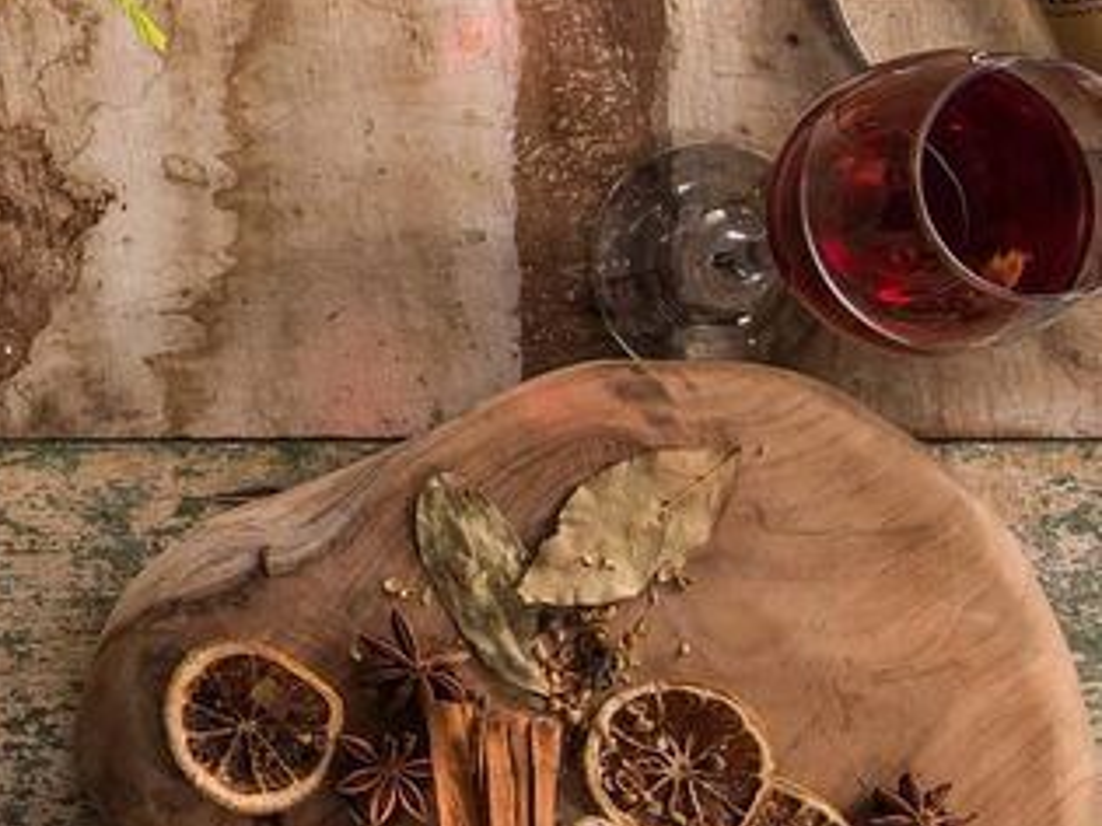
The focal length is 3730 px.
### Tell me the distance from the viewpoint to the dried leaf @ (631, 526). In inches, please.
40.3 in.

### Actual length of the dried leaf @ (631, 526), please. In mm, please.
71 mm.

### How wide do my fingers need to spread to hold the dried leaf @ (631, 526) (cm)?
3.4 cm.

